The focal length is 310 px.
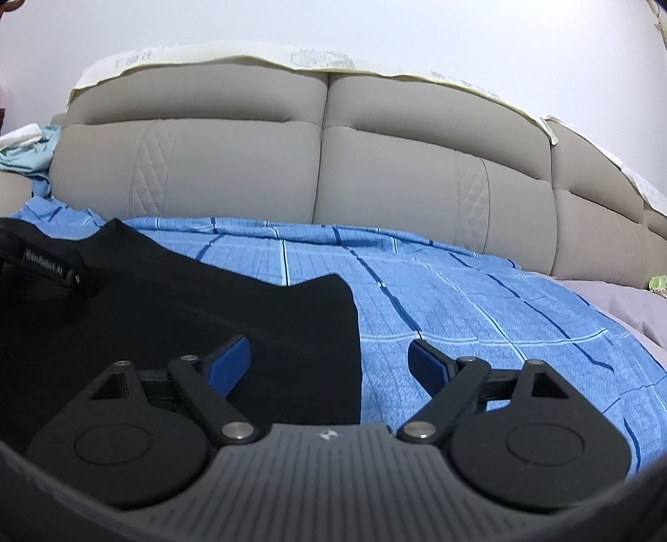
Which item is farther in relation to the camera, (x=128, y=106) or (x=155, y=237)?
(x=128, y=106)

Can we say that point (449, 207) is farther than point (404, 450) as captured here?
Yes

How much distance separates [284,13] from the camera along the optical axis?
2.036ft

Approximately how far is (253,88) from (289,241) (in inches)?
14.19

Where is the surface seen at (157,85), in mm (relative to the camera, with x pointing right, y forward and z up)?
(-401, 546, 411)

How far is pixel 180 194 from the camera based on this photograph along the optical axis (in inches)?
21.61

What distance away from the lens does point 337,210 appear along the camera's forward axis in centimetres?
61.8

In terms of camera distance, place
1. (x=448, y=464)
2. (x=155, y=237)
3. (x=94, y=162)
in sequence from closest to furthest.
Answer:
1. (x=448, y=464)
2. (x=155, y=237)
3. (x=94, y=162)

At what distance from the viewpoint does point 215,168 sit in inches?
22.17

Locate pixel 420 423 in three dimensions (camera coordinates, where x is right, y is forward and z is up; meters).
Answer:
(0.019, 0.059, -0.034)

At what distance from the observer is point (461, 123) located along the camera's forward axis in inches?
25.34

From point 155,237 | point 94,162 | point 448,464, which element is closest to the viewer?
point 448,464

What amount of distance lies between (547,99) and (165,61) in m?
1.11

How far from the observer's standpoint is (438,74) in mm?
640

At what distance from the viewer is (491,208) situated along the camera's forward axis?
25.30 inches

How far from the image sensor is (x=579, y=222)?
72.1cm

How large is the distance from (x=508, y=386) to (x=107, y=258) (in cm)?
34.6

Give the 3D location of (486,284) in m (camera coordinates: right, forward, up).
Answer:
(0.228, 0.418, -0.030)

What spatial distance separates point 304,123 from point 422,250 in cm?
37.0

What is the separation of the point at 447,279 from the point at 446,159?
14.02 inches

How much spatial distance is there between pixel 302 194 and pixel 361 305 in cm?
36.7

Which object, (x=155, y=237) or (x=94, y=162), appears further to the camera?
(x=94, y=162)

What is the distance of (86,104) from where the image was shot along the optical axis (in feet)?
1.74
